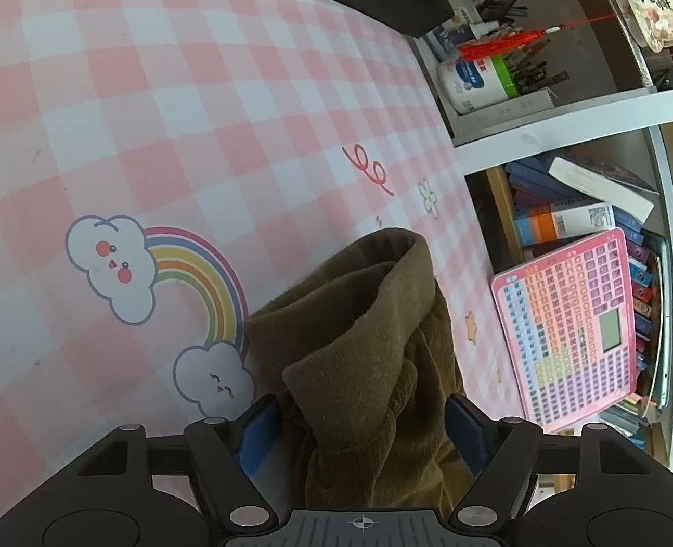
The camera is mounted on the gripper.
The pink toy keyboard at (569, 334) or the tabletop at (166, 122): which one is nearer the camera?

tabletop

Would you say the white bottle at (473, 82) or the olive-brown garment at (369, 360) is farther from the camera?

white bottle

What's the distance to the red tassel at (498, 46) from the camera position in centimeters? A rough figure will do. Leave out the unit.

42

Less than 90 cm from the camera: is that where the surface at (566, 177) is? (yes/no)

Yes

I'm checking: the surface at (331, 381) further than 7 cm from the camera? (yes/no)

Yes

